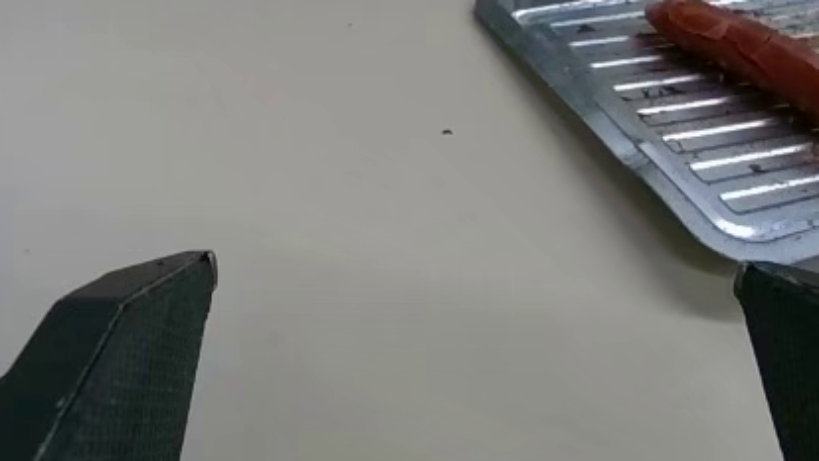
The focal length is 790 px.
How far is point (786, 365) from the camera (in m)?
0.088
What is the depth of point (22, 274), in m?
0.160
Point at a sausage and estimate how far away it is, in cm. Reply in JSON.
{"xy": [762, 56], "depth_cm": 23.0}
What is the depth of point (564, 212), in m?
0.191
